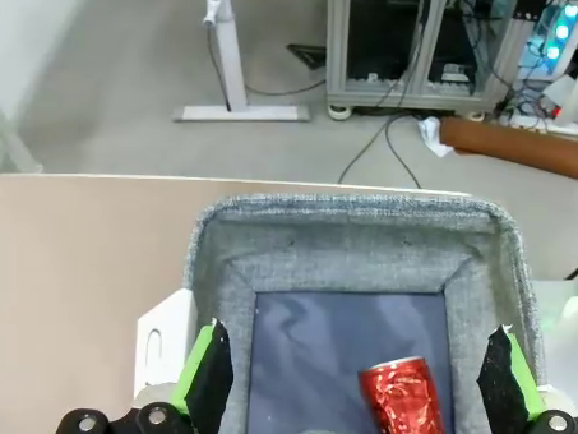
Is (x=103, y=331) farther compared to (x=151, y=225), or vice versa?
(x=151, y=225)

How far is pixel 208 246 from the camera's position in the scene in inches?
12.61

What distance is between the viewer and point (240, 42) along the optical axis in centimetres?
185.4

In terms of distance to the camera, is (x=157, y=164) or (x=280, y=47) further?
(x=280, y=47)

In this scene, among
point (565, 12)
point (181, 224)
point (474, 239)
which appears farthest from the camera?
point (565, 12)

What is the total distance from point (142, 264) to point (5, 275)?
0.156 metres

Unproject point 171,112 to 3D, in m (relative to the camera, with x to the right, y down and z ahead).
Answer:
(-0.441, -0.388, 1.666)

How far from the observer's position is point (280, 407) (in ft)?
1.102

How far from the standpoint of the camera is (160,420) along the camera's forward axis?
0.095 metres

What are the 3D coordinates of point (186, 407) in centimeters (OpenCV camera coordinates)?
(-2.6, 4.7, 10.6)

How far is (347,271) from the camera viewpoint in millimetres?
373

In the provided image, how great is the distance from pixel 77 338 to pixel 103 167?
129.4 centimetres

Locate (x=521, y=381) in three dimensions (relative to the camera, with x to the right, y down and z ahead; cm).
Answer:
(6.0, 4.2, 10.4)

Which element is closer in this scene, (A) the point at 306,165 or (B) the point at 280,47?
(A) the point at 306,165

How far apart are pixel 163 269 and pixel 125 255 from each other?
4.3cm

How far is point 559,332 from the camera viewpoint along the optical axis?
0.447 metres

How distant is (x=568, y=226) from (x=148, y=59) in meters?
1.755

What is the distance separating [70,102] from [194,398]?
1.925 m

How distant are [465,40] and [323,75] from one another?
21.75 inches

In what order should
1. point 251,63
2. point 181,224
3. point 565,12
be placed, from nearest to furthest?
point 181,224 → point 565,12 → point 251,63

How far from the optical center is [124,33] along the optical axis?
1970 millimetres

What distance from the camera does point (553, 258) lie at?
1279 millimetres

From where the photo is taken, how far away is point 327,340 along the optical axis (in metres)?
0.361
